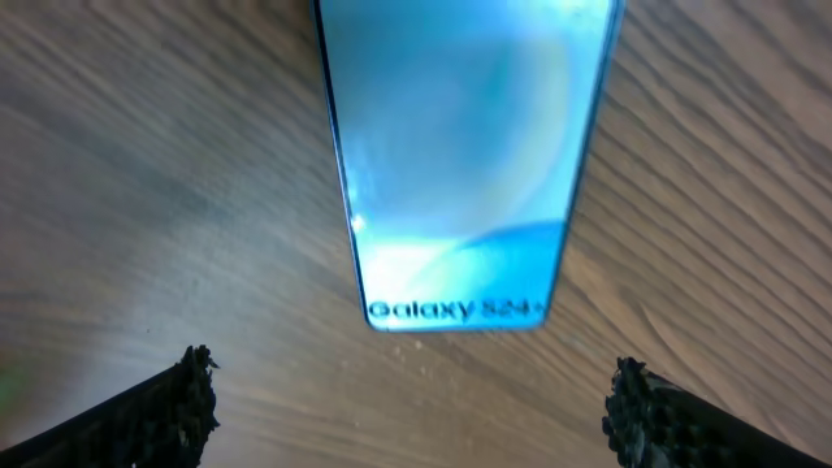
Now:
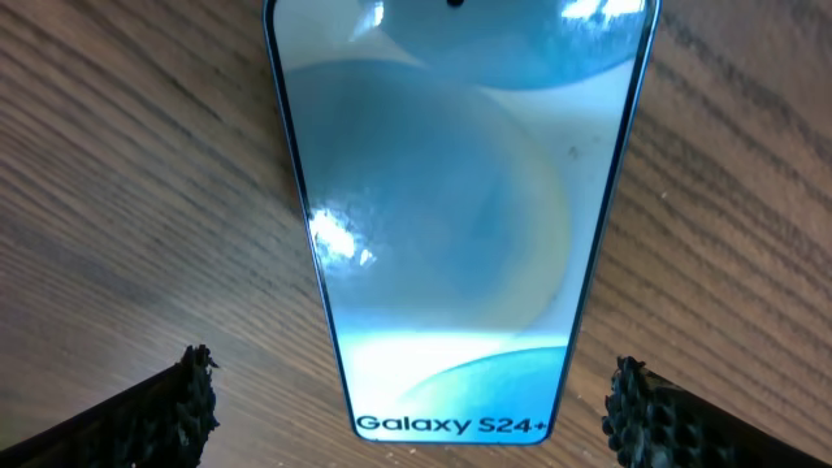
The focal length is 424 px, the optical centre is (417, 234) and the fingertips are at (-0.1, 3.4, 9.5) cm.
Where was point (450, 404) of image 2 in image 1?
[456, 285]
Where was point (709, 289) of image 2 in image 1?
[692, 162]
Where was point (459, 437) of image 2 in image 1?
[463, 322]
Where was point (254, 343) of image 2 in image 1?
[272, 234]
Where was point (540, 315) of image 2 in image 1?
[537, 188]
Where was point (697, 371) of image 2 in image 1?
[680, 251]
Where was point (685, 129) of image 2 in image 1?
out of view
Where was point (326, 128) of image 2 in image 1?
out of view
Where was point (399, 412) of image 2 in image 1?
[408, 296]
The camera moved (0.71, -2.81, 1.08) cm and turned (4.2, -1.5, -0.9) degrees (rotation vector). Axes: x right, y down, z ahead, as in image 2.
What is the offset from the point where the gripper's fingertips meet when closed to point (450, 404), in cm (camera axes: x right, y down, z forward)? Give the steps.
Match in image 1: (456, 285)
Lens distortion: small
Corrected for the turn = (456, 285) rotated by (-4.2, 1.5, 0.9) degrees = (467, 318)
Disparity in y = 318 − 404 = -86 px
Pixels from centre = 318 − 234 = 84 px
Depth = (focal length × move down − pixels from centre × move ahead) ÷ disparity = (424 × (-2.81) − 84 × 1.08) ÷ (-86) = (-1191.44 − 90.72) ÷ (-86) = -1282.16 ÷ (-86) = 14.9 cm
Right of the camera = (x − centre x) × depth ÷ focal length = (450 − 417) × 14.9 ÷ 424 = 1.2 cm
Down from the camera = (y − centre y) × depth ÷ focal length = (404 − 234) × 14.9 ÷ 424 = 6.0 cm
From the fingertips = (right, down, depth) − fingertips = (1.2, 6.0, 14.9) − (-0.1, 3.4, 9.5) = (1.3, 2.6, 5.4) cm
Between the fingers? no
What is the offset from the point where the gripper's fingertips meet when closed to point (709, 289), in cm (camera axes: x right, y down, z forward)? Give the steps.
Match in image 1: (692, 162)
Lens distortion: small
Corrected for the turn = (692, 162) rotated by (-4.2, 1.5, 0.9) degrees = (706, 197)
Disparity in y = 197 − 289 = -92 px
Pixels from centre = 197 − 234 = -37 px
Depth = (focal length × move down − pixels from centre × move ahead) ÷ disparity = (424 × (-2.81) − (-37) × 1.08) ÷ (-92) = (-1191.44 − (-39.96)) ÷ (-92) = -1151.48 ÷ (-92) = 12.5 cm
Right of the camera = (x − centre x) × depth ÷ focal length = (709 − 417) × 12.5 ÷ 424 = 8.6 cm
Down from the camera = (y − centre y) × depth ÷ focal length = (289 − 234) × 12.5 ÷ 424 = 1.6 cm
From the fingertips = (right, down, depth) − fingertips = (8.6, 1.6, 12.5) − (-0.1, 3.4, 9.5) = (8.7, -1.8, 3.0) cm
Between the fingers? no
